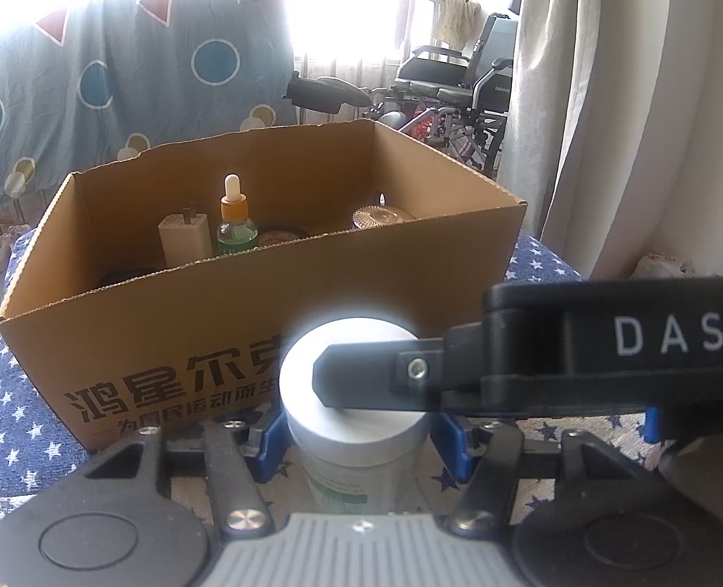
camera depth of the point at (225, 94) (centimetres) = 155.9
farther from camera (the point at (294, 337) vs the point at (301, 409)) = point at (294, 337)
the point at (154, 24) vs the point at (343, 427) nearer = point at (343, 427)
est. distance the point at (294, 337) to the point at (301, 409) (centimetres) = 11.5
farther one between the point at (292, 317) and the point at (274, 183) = point at (274, 183)
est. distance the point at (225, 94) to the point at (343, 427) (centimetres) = 186.1
